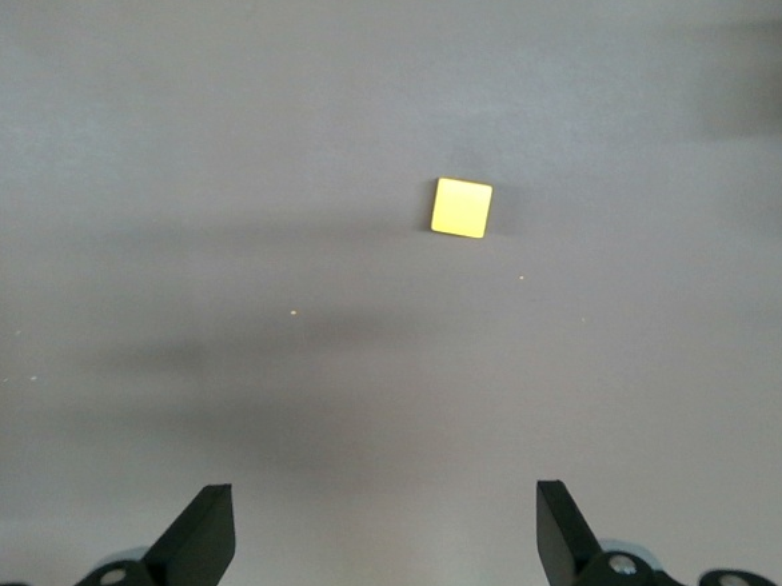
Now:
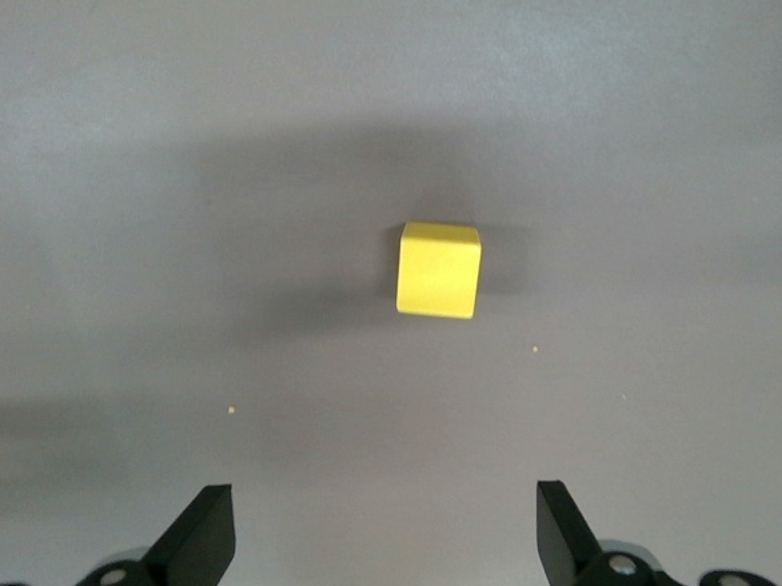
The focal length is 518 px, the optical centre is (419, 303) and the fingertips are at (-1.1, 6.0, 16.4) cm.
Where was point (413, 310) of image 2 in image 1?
[440, 230]
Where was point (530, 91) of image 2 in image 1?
[529, 96]
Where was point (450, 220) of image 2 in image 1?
[471, 179]
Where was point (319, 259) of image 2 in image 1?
[374, 198]
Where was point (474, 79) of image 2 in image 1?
[490, 85]
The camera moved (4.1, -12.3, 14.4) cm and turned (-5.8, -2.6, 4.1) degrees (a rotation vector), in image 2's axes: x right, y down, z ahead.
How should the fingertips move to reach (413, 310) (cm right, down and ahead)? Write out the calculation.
Same point in image 1: (440, 230)
Lens distortion: small
With the camera's turn undone = (440, 230) rotated by (5.8, 2.6, -4.1) degrees = (457, 173)
Parallax in y = 173 - 310 = -137 px
Pixels from centre = 173 - 303 = -130 px
Depth = (focal length * move down - pixels from centre * move ahead) / parallax = (518 * (-12.3) - (-130) * 14.4) / (-137) = (-6371.4 - (-1872)) / (-137) = -4499.4 / (-137) = 32.8 cm
Right of the camera = (x - centre x) * depth / focal length = (413 - 419) * 32.8 / 518 = -0.4 cm
Down from the camera = (y - centre y) * depth / focal length = (310 - 303) * 32.8 / 518 = 0.4 cm
Offset = (right, down, depth) - fingertips = (-0.4, 0.4, 32.8) - (-1.1, 6.0, 16.4) = (0.7, -5.6, 16.4) cm
Would closing now pinch that exact spot? no
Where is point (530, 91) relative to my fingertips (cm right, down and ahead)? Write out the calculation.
Same point in image 1: (529, 96)
Lens distortion: small
With the camera's turn undone = (529, 96) rotated by (5.8, 2.6, -4.1) degrees = (542, 21)
Parallax in y = 21 - 91 = -70 px
Pixels from centre = 21 - 303 = -282 px
Depth = (focal length * move down - pixels from centre * move ahead) / parallax = (518 * (-12.3) - (-282) * 14.4) / (-70) = (-6371.4 - (-4060.8)) / (-70) = -2310.6 / (-70) = 33.0 cm
Right of the camera = (x - centre x) * depth / focal length = (530 - 419) * 33.0 / 518 = 7.1 cm
Down from the camera = (y - centre y) * depth / focal length = (91 - 303) * 33.0 / 518 = -13.5 cm
Offset = (right, down, depth) - fingertips = (7.1, -13.5, 33.0) - (-1.1, 6.0, 16.4) = (8.2, -19.5, 16.6) cm
Would closing now pinch that exact spot? no
